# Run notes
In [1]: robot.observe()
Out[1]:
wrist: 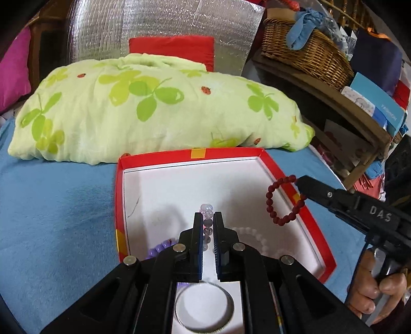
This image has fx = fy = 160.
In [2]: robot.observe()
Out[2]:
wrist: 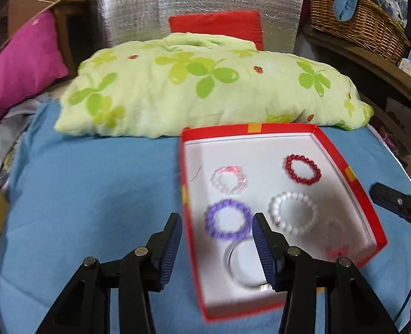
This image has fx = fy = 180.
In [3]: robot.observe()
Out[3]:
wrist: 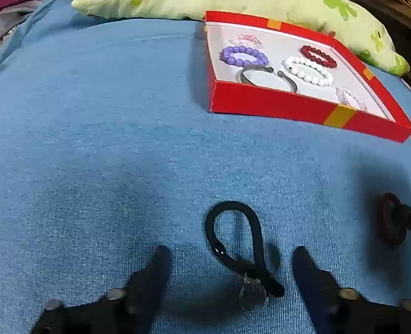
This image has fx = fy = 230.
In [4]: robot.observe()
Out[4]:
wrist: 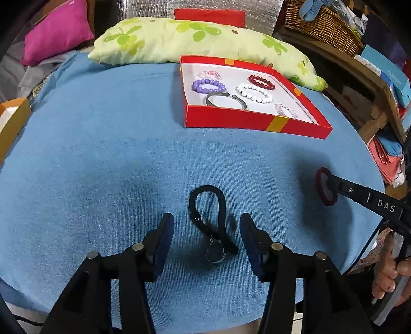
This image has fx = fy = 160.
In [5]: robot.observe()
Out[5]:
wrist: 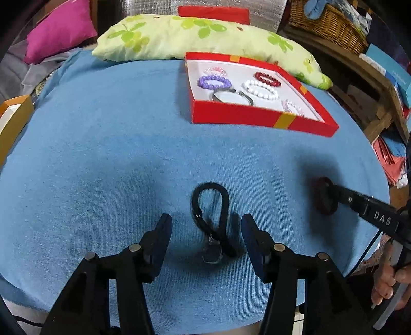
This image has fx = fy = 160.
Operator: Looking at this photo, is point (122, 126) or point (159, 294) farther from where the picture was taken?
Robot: Looks like point (122, 126).
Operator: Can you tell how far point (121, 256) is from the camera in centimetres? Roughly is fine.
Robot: It's 7 cm away.
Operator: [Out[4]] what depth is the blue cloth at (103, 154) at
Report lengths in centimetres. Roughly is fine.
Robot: Roughly 15 cm from the viewpoint.
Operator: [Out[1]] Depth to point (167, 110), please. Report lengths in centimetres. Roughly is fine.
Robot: 22 cm.
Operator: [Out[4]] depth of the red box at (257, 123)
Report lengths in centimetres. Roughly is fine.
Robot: It's roughly 19 cm from the lens.
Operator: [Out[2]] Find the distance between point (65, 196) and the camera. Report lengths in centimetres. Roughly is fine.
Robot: 23 cm from the camera.
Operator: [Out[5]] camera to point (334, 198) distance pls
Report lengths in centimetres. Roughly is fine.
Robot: Approximately 14 cm.
